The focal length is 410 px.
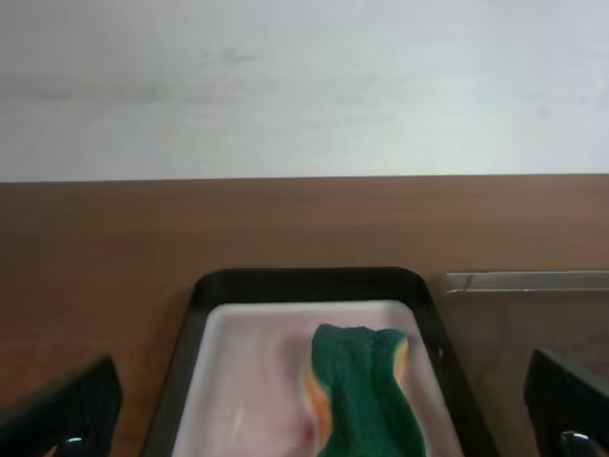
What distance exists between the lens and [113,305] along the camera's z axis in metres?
0.377

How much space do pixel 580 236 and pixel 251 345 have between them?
0.421 meters

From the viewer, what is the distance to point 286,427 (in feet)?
0.858

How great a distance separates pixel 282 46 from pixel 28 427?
0.542 meters

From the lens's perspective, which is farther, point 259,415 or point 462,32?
point 462,32

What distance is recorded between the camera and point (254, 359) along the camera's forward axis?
31.0 cm

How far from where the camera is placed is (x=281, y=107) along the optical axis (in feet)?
1.897

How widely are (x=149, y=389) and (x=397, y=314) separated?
0.659ft

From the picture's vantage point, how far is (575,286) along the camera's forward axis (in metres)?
0.391

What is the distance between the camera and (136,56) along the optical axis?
536 millimetres

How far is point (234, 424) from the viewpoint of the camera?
0.864 feet

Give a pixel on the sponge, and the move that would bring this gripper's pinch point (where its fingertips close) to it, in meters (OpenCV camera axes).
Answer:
(355, 394), offset (0.028, 0.068, 0.156)

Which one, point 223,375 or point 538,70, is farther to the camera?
point 538,70

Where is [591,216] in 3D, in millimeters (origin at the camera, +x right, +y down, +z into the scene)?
(386, -16, 529)

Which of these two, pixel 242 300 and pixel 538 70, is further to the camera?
pixel 538 70

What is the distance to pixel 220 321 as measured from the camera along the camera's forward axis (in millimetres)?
346

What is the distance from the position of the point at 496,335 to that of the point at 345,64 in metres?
0.394

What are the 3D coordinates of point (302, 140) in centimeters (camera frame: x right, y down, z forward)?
(-0.2, -12.9, 60.5)
